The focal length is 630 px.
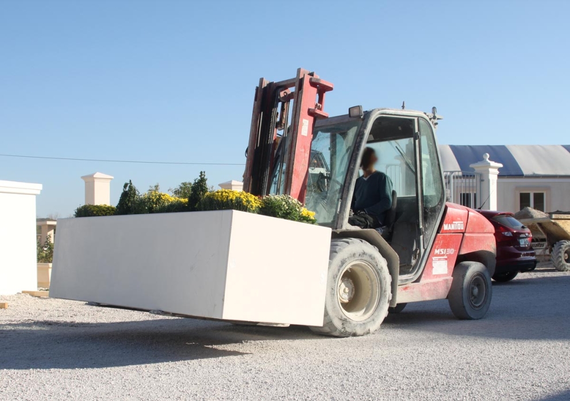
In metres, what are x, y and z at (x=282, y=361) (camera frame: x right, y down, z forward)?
(-0.02, 1.41, 5.53)

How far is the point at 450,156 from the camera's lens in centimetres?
3039

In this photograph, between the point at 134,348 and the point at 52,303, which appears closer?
the point at 134,348

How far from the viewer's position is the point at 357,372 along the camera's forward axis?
4.98 m

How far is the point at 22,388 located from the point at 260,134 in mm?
4166

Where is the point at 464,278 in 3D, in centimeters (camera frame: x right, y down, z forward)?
(238, 103, 838)

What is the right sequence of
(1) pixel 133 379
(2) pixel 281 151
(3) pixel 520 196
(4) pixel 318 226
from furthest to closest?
(3) pixel 520 196, (2) pixel 281 151, (4) pixel 318 226, (1) pixel 133 379

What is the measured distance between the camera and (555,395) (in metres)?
4.33

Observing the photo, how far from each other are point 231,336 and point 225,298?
2277 millimetres

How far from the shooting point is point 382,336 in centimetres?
705

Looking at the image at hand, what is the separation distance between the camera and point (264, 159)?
7.77 metres

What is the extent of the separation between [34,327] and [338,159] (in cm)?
426

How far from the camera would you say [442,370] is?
5078 millimetres

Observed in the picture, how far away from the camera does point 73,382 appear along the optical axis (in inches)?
184

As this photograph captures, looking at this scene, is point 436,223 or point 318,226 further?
point 436,223

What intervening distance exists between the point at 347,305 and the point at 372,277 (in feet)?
1.42

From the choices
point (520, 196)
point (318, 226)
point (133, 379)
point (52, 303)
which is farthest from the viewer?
point (520, 196)

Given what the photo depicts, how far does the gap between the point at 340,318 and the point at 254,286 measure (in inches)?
55.6

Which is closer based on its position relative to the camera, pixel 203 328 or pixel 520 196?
pixel 203 328

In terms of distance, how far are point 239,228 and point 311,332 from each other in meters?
2.69

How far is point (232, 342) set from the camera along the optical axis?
6711 millimetres

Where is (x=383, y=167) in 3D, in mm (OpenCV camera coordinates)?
(1259, -422, 8070)

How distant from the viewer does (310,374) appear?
4941 millimetres
